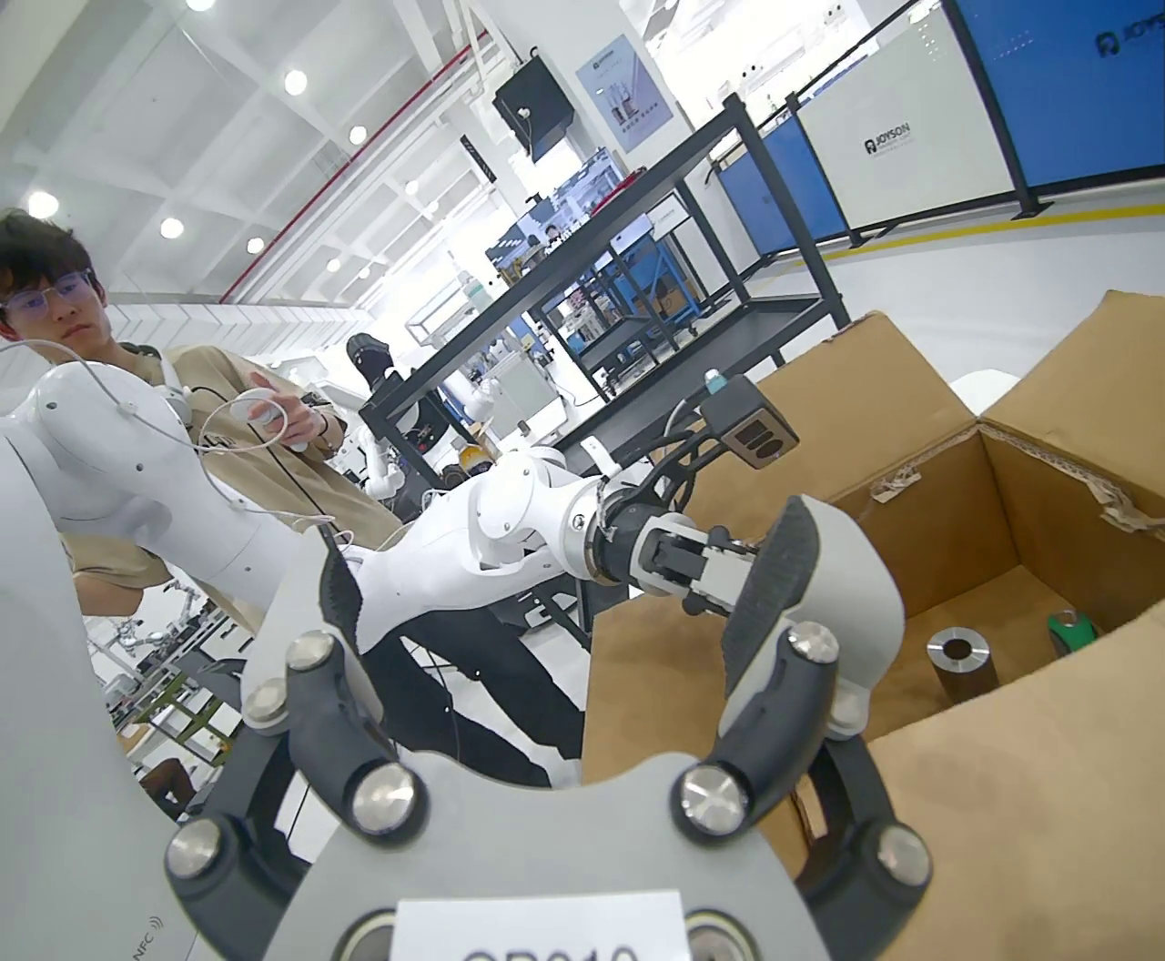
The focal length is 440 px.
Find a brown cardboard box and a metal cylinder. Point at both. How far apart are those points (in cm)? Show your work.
Brown cardboard box: at (993, 529), depth: about 34.6 cm
Metal cylinder: at (960, 655), depth: about 30.5 cm
Offset across the image: about 11.2 cm
Depth offset = 34.6 - 30.5 = 4.1 cm
Total distance = sqrt(offset across the image^2 + depth offset^2) = sqrt(11.2^2 + 4.1^2) = 11.9 cm
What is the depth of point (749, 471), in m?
0.382
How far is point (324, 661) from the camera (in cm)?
7.5
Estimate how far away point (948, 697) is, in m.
0.320
